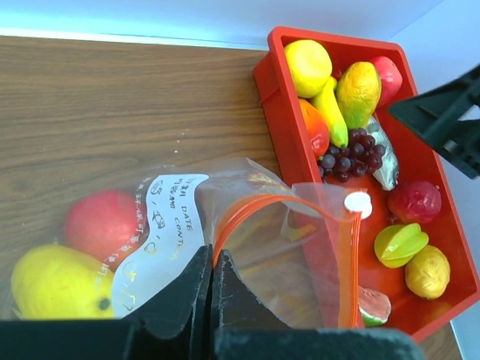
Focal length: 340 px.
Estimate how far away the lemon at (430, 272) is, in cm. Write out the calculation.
Actual size ≈ 7.8 cm
Edges: (412, 291), (446, 257)
Size in pixels = √((446 - 412)² + (291 - 257)²) = 48 px
Distance from the camera = focal length · actual size / size in pixels = 340 · 7.8 / 48 = 55.2 cm
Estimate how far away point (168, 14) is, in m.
0.420
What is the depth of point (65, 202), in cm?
33.5
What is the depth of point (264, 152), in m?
0.475
